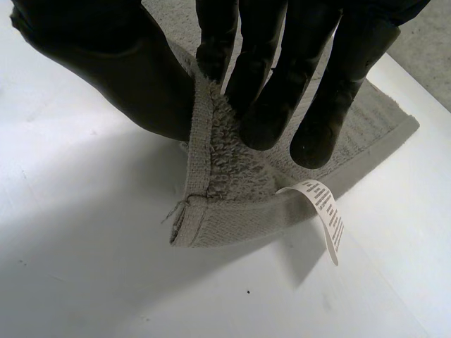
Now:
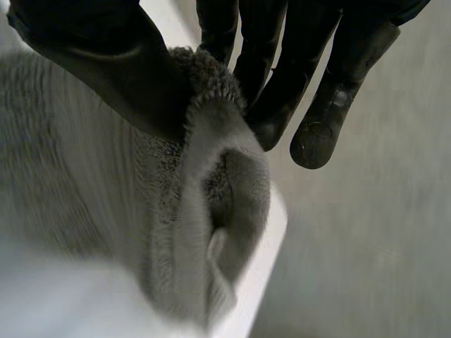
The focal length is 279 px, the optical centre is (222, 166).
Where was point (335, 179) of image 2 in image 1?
out of view
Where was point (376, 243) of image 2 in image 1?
out of view
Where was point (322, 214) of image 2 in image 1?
out of view
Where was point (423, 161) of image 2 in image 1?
out of view
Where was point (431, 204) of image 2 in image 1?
out of view
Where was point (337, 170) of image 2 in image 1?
out of view
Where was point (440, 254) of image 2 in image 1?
out of view
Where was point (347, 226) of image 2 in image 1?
out of view
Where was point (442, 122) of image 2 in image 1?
out of view
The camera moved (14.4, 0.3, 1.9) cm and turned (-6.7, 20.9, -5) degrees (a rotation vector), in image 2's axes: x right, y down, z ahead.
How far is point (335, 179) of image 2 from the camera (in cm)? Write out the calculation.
Match in image 1: out of view, so can't triangulate
Depth ≈ 63.3 cm
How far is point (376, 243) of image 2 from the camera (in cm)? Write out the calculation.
Match in image 1: out of view, so can't triangulate
Depth ≈ 63.2 cm
